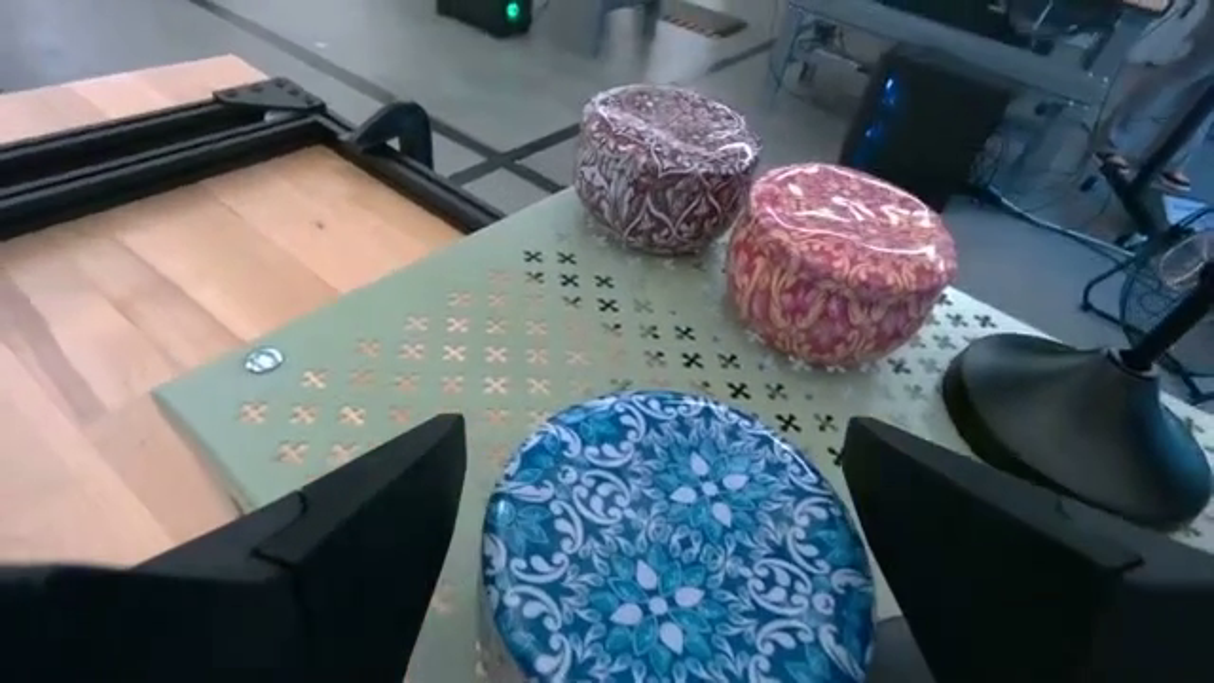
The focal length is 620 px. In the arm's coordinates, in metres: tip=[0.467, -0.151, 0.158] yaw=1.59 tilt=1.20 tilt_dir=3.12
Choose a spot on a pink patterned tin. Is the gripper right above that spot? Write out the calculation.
Pink patterned tin: pixel (835, 257)
Where the gripper would land: (663, 441)
Gap right in the image ≈ 0.054 m
Gap up in the image ≈ 0.073 m
Image right, in the arm's axes = (cos(yaw), sin(yaw)) = (cos(1.59), sin(1.59)) = (-0.019, 1.000)
Image up, in the arm's axes = (-sin(yaw), cos(yaw)) = (-1.000, -0.019)
Move = gap right × image right + gap up × image up = 0.054 × (-0.019, 1.000) + 0.073 × (-1.000, -0.019) = (-0.074, 0.053) m
Target = tip + move = (0.467, -0.151) + (-0.074, 0.053) = (0.393, -0.098) m
Distance to move = √((-0.074)² + 0.053²) = 0.091 m
Lined up (within 0.02 m)? 0.091 ≥ 0.02, so no
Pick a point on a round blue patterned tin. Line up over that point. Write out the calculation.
Round blue patterned tin: pixel (674, 532)
Where the gripper would land: (663, 441)
Gap right in the image ≈ 0.000 m
Gap up in the image ≈ -0.022 m
Image right, in the arm's axes = (cos(yaw), sin(yaw)) = (cos(1.59), sin(1.59)) = (-0.019, 1.000)
Image up, in the arm's axes = (-sin(yaw), cos(yaw)) = (-1.000, -0.019)
Move = gap right × image right + gap up × image up = 0.000 × (-0.019, 1.000) + (-0.022) × (-1.000, -0.019) = (0.022, 0.000) m
Target = tip + move = (0.467, -0.151) + (0.022, 0.000) = (0.489, -0.151) m
Distance to move = √(0.022² + 0.000²) = 0.022 m
Lined up before moving (within 0.02 m)? 0.022 ≥ 0.02, so no
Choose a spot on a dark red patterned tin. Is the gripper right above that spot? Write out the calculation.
Dark red patterned tin: pixel (664, 162)
Where the gripper would land: (663, 441)
Gap right in the image ≈ 0.008 m
Gap up in the image ≈ 0.107 m
Image right, in the arm's axes = (cos(yaw), sin(yaw)) = (cos(1.59), sin(1.59)) = (-0.019, 1.000)
Image up, in the arm's axes = (-sin(yaw), cos(yaw)) = (-1.000, -0.019)
Move = gap right × image right + gap up × image up = 0.008 × (-0.019, 1.000) + 0.107 × (-1.000, -0.019) = (-0.107, 0.006) m
Target = tip + move = (0.467, -0.151) + (-0.107, 0.006) = (0.360, -0.145) m
Distance to move = √((-0.107)² + 0.006²) = 0.107 m
Lined up (within 0.02 m)? 0.107 ≥ 0.02, so no
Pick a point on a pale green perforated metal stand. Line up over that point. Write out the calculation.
Pale green perforated metal stand: pixel (380, 361)
Where the gripper would land: (663, 441)
Gap right in the image ≈ -0.066 m
Gap up in the image ≈ 0.046 m
Image right, in the arm's axes = (cos(yaw), sin(yaw)) = (cos(1.59), sin(1.59)) = (-0.019, 1.000)
Image up, in the arm's axes = (-sin(yaw), cos(yaw)) = (-1.000, -0.019)
Move = gap right × image right + gap up × image up = -0.066 × (-0.019, 1.000) + 0.046 × (-1.000, -0.019) = (-0.045, -0.067) m
Target = tip + move = (0.467, -0.151) + (-0.045, -0.067) = (0.422, -0.218) m
Distance to move = √((-0.045)² + (-0.067)²) = 0.081 m
Lined up before moving (within 0.02 m)? 0.081 ≥ 0.02, so no
